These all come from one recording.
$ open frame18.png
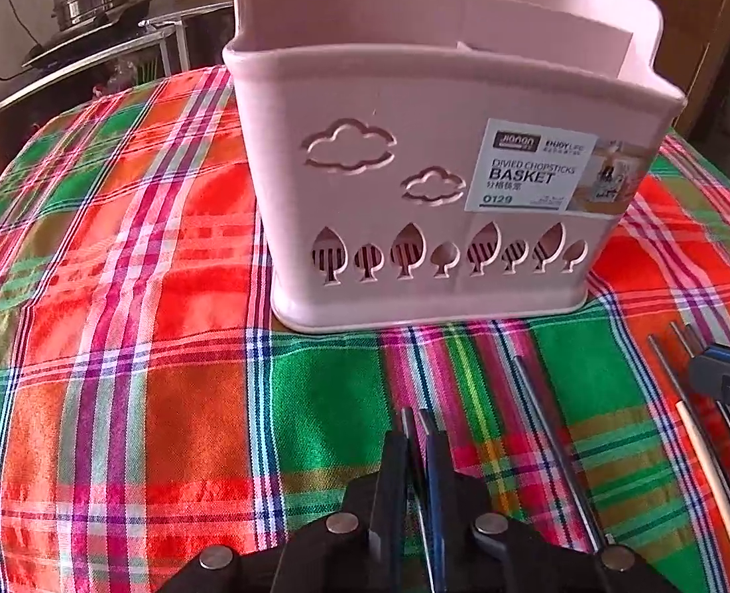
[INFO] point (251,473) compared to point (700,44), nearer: Point (251,473)
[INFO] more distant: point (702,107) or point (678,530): Point (702,107)
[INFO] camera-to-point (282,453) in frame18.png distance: 130 millimeters
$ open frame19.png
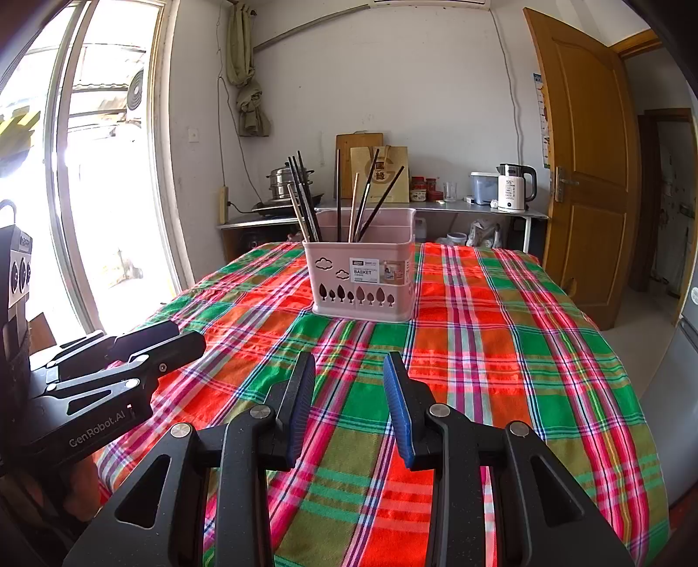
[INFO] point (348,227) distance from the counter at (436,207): 996 millimeters
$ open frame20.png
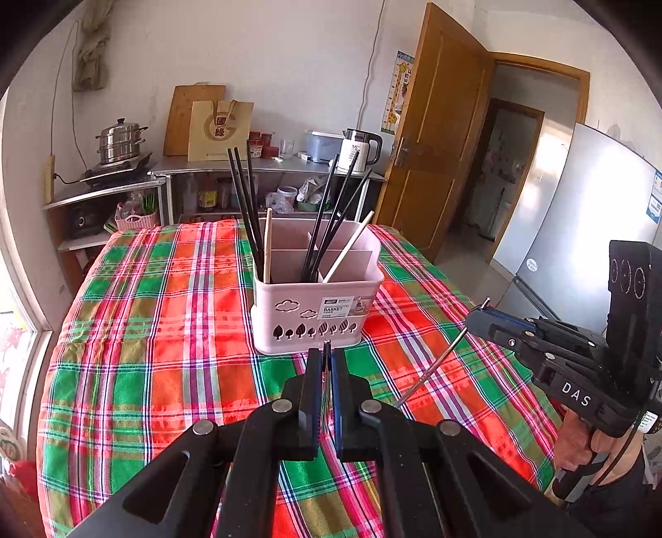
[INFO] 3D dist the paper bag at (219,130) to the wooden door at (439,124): 1250 millimeters
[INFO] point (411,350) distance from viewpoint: 357 millimeters
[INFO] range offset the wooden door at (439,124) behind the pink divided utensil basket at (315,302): 928 millimeters
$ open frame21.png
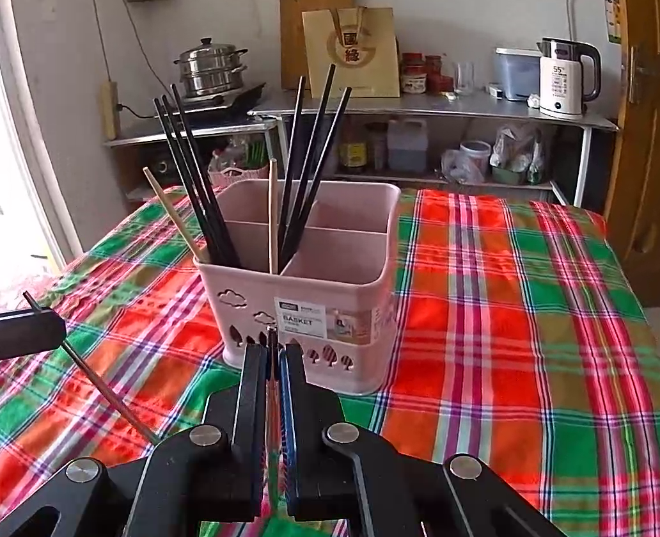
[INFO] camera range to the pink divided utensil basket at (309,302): 272 millimeters
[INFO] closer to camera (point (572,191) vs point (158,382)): Point (158,382)
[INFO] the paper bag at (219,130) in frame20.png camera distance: 986 millimeters
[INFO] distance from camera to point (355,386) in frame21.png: 309 millimeters
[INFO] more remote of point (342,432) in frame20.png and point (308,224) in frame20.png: Point (308,224) in frame20.png
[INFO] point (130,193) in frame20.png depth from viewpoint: 888 millimeters
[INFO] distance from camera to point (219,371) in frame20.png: 269 millimeters
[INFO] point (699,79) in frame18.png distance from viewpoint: 1068 millimeters
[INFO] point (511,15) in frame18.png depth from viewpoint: 114 millimeters
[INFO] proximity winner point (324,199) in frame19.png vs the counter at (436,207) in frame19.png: The counter at (436,207) in frame19.png
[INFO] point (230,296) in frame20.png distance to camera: 369 millimeters
